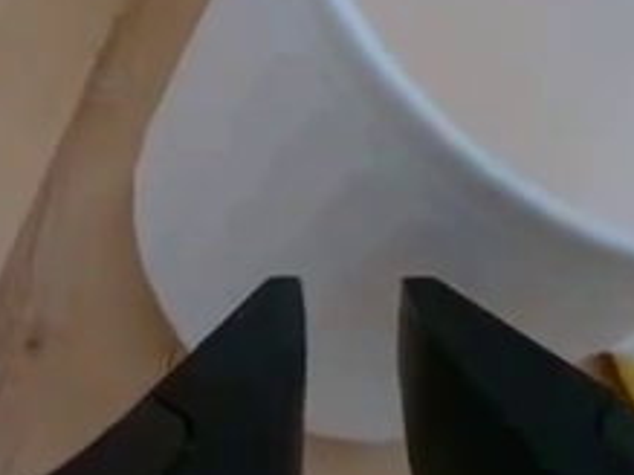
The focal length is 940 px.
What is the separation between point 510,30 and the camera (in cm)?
16.8

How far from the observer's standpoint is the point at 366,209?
0.356 ft

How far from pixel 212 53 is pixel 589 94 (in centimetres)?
7.2

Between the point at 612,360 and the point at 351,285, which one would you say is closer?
the point at 351,285

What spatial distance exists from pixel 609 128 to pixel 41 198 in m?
0.10

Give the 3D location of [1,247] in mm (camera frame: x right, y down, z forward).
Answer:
(-57, 2, 167)

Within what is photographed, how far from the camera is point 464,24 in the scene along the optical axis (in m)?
0.17

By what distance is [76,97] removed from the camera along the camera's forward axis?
0.19 meters

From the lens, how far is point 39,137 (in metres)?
0.18

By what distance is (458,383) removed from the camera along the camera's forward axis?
8.2cm

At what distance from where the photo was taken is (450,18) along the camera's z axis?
17.0 cm

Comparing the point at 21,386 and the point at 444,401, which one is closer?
the point at 444,401

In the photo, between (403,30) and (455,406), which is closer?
(455,406)

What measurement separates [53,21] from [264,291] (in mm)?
119

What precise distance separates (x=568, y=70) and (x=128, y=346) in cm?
9.2

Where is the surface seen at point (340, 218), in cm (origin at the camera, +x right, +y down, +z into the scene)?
(0.3, -0.2, 11.2)

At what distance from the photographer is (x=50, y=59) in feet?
0.62

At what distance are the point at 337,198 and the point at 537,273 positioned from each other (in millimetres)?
24

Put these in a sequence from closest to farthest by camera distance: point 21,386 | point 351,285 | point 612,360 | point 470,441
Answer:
point 470,441, point 351,285, point 21,386, point 612,360

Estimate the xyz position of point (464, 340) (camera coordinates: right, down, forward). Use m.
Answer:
(0.013, 0.009, 0.088)

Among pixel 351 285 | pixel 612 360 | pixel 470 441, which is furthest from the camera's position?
pixel 612 360

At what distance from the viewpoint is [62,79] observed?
189mm
